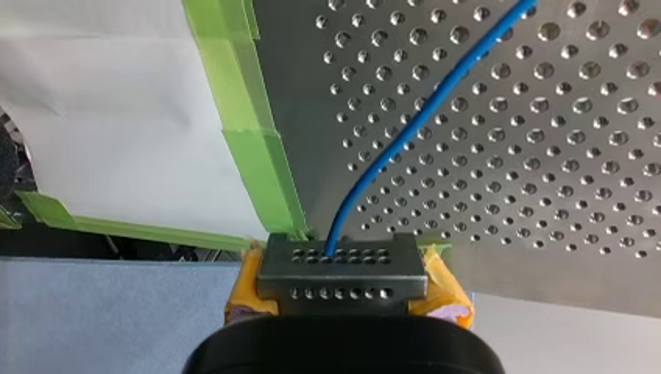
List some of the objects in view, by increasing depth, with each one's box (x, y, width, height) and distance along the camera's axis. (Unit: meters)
1. green masking tape: [184, 0, 123, 238]; 0.272 m
2. perforated metal panel: [256, 0, 405, 316]; 0.276 m
3. white paper sheet: [0, 0, 267, 238]; 0.354 m
4. green masking tape: [16, 192, 235, 59]; 0.506 m
5. green masking tape: [0, 206, 22, 23]; 0.547 m

